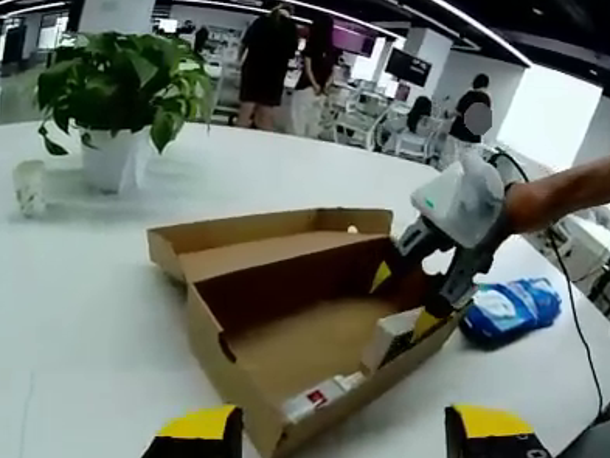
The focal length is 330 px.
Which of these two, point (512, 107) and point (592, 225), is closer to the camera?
point (592, 225)

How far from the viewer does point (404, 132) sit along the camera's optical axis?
3.377 m

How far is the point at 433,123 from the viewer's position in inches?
128.28

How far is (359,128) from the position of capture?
349.1 cm

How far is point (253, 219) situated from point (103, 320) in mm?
258

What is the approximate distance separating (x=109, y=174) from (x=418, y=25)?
712.5cm

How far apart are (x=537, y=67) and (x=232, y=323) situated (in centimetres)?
653.7

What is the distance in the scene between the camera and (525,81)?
179.01 inches

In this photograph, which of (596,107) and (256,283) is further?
(596,107)

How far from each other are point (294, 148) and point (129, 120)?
25.05 inches

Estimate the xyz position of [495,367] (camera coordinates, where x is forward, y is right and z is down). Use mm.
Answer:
(381, 271, 195)

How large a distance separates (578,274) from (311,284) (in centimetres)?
267.0

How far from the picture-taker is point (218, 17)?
539.3cm

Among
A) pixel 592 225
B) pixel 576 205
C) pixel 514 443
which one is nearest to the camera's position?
pixel 514 443

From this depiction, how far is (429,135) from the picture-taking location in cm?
342.0

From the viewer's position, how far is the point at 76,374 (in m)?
0.244

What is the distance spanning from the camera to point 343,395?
0.719 ft

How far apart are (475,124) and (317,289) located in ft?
12.453

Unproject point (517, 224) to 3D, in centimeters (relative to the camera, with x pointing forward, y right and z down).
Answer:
(27.5, 20.8, -1.0)

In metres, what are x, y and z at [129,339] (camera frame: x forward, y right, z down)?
(0.303, -0.193, 0.111)

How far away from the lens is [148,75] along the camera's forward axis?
39.1 centimetres

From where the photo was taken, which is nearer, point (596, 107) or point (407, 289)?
point (407, 289)

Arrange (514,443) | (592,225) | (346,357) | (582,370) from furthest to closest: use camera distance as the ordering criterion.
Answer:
1. (592,225)
2. (582,370)
3. (346,357)
4. (514,443)
